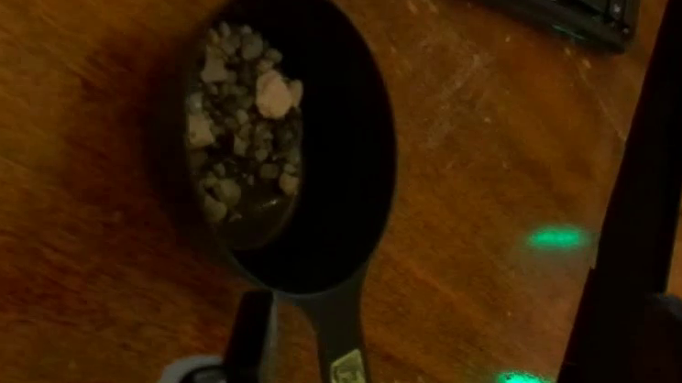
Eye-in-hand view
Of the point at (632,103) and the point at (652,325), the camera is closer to the point at (652,325).
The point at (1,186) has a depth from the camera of 0.177 m.
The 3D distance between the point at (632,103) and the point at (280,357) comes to 0.310 m.
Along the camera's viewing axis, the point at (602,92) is 0.413 m out.
